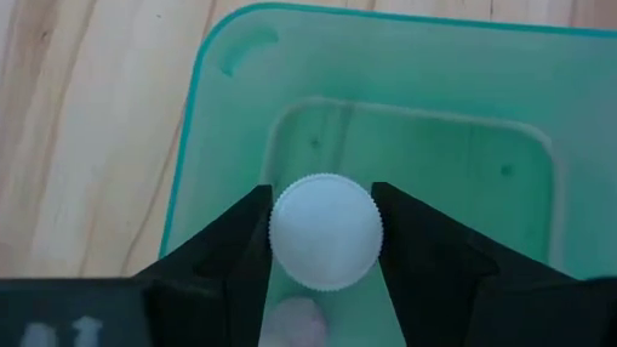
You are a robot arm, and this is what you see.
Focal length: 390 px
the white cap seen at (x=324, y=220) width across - 3 cm.
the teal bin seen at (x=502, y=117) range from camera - 15 cm.
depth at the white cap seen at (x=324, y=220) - 9 cm.
